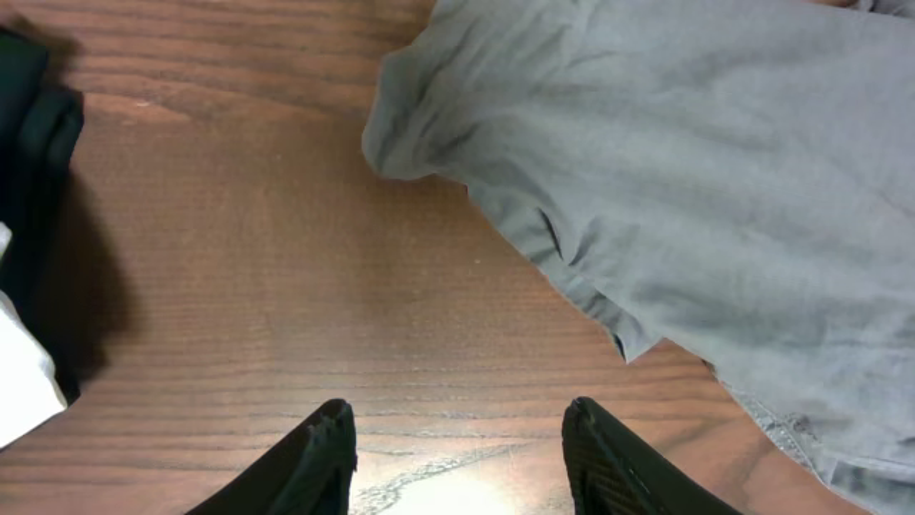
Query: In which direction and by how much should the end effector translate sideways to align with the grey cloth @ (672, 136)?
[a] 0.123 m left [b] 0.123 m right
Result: b
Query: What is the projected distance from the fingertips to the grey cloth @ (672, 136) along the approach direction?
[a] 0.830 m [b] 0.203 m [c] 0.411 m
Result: b
